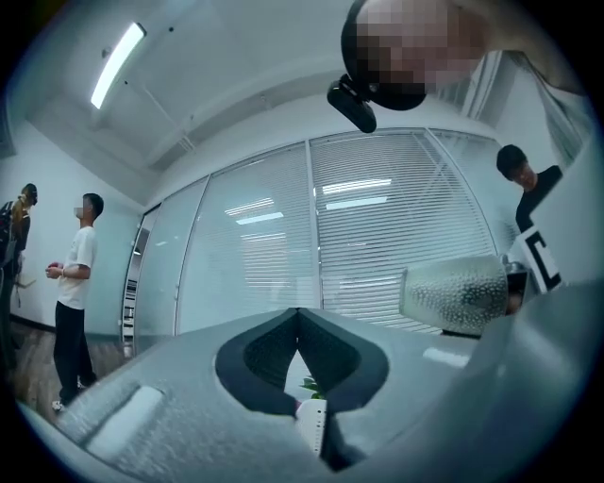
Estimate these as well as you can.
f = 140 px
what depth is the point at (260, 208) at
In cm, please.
97.6
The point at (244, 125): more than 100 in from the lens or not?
no
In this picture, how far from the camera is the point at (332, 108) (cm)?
120.3
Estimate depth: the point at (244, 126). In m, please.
1.582
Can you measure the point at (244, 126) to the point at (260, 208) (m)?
1.549
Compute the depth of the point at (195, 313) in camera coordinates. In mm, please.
827
